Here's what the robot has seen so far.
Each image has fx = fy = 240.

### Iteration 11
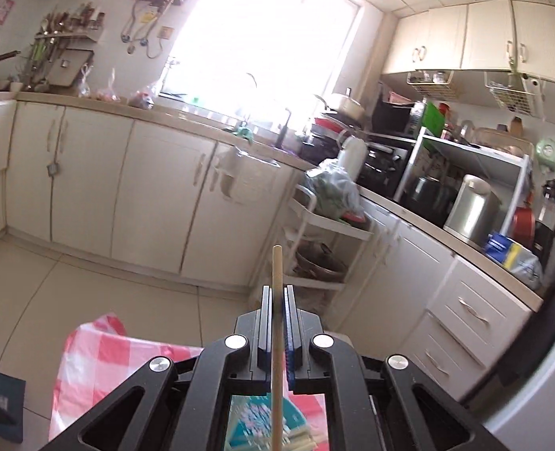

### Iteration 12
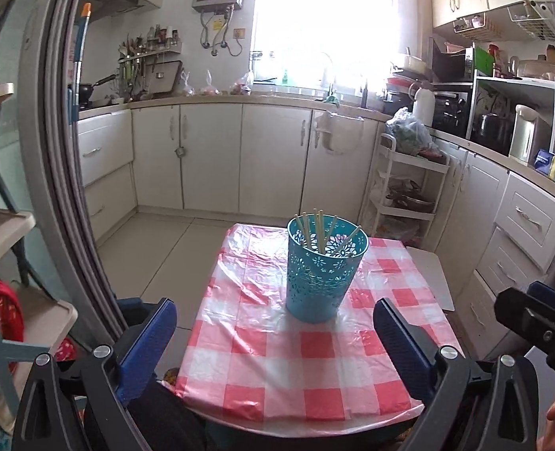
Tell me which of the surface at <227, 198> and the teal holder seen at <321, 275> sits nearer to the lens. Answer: the teal holder seen at <321, 275>
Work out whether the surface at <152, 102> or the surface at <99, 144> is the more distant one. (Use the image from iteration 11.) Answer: the surface at <152, 102>
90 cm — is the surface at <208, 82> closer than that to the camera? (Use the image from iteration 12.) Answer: no
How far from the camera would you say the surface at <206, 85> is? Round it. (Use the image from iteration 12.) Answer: 154 cm
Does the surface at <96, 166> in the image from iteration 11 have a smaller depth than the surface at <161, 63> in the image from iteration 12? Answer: yes
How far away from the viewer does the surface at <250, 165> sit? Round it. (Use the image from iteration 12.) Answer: 139 cm
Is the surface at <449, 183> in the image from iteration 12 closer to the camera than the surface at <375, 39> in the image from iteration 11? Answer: yes
